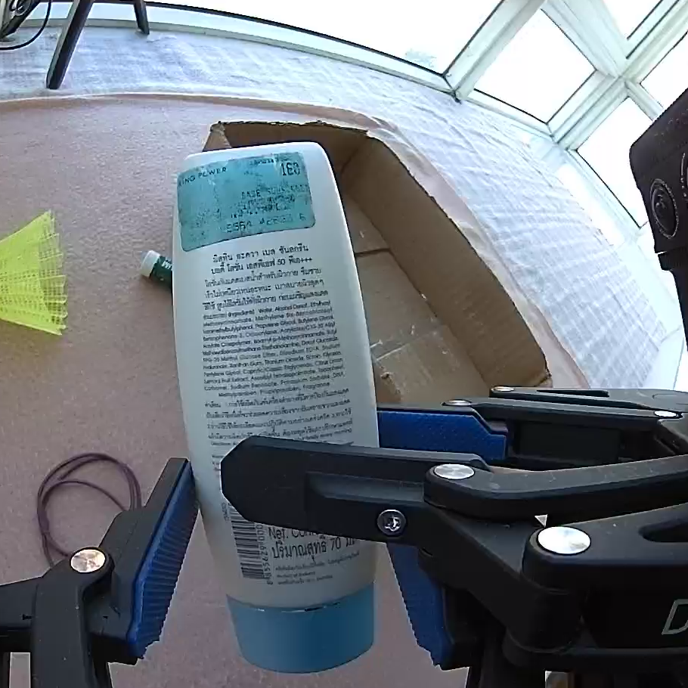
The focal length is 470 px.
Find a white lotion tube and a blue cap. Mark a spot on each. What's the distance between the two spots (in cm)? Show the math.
White lotion tube: pixel (267, 295), depth ≈ 9.6 cm
Blue cap: pixel (321, 637), depth ≈ 9.9 cm
Gap in the image plane ≈ 8.3 cm
Depth gap = 9.9 - 9.6 = 0.3 cm
Straight-line distance = sqrt(gap in the image plane^2 + depth gap^2) = sqrt(8.3^2 + 0.3^2) = 8.3 cm
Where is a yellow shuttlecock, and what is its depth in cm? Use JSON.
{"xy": [14, 282], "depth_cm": 18.6}
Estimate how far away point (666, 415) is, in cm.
9.3
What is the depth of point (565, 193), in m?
0.91
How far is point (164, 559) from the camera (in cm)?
8.2
